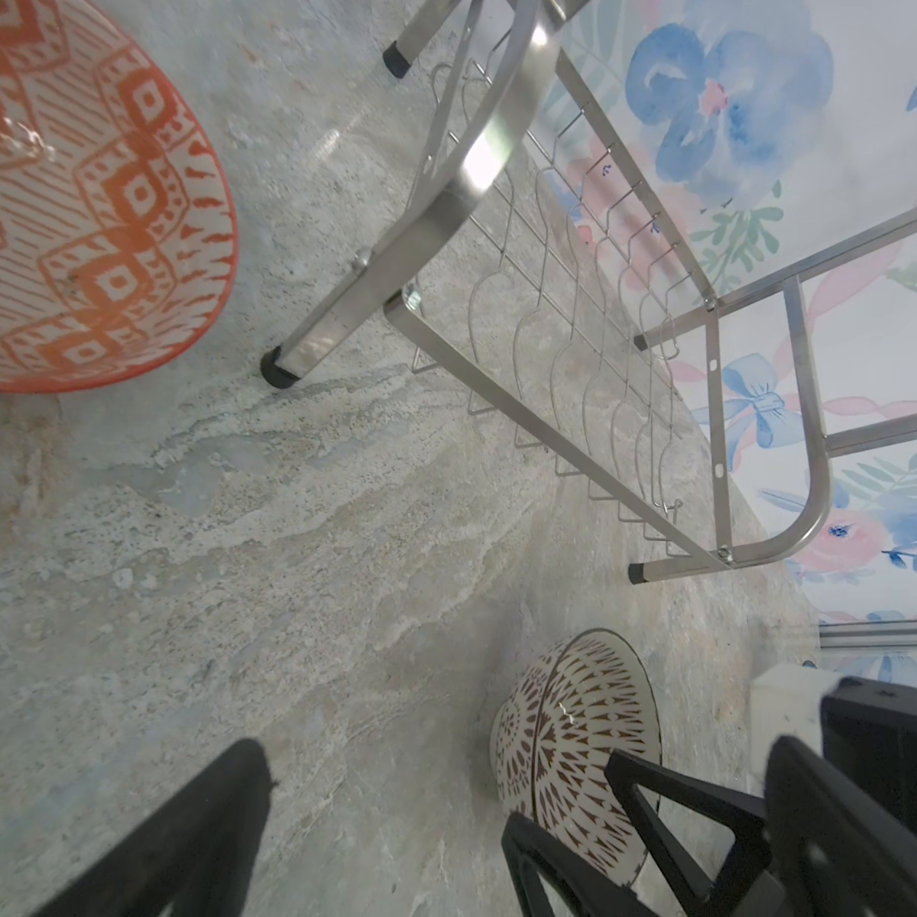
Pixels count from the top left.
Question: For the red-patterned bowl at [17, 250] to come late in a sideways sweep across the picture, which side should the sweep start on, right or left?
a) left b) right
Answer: b

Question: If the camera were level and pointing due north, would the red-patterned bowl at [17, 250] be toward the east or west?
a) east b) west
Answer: b

